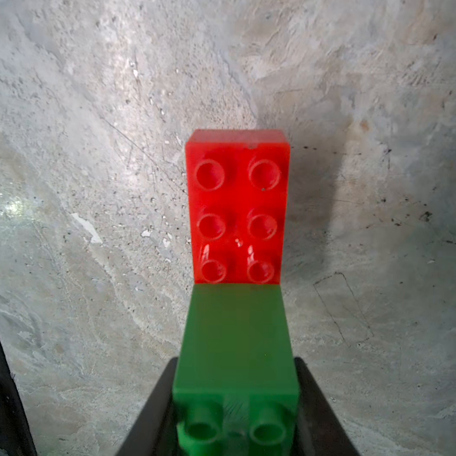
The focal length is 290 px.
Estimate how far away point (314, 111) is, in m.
0.138
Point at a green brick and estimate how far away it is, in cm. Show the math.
Location: (235, 382)
Endpoints: (175, 376), (296, 376)
Span in the image = 296 - 175 = 121 px
Real span ≈ 3.2 cm
Distance = focal length × real span / span in the image = 290 × 3.2 / 121 = 7.7 cm
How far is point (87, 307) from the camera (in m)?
0.204
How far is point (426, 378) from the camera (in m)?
0.202
